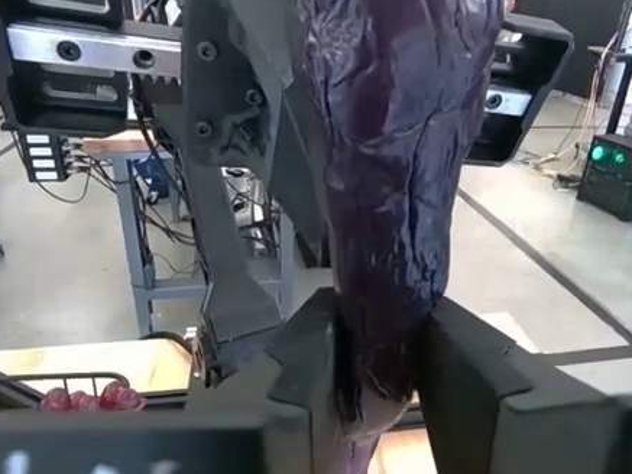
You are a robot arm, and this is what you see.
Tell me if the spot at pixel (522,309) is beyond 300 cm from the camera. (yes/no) No
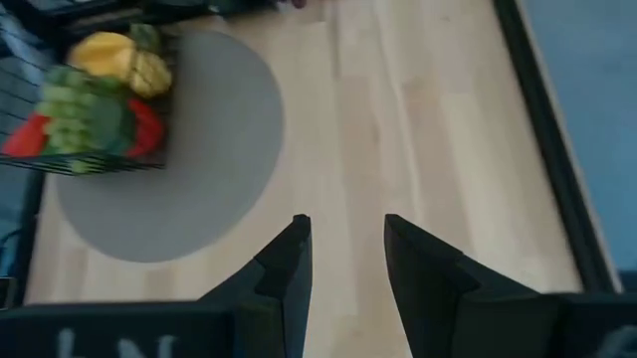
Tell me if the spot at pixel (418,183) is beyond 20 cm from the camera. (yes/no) Yes
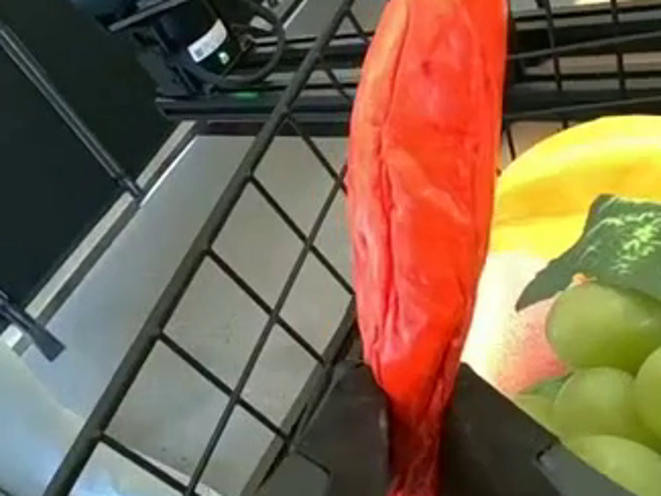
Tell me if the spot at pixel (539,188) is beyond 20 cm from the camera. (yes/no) Yes
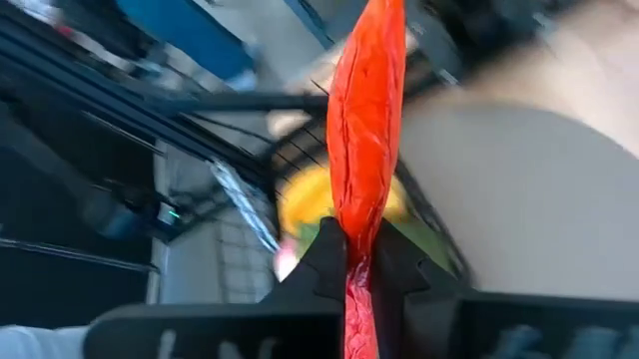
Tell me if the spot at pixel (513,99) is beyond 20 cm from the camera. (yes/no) Yes
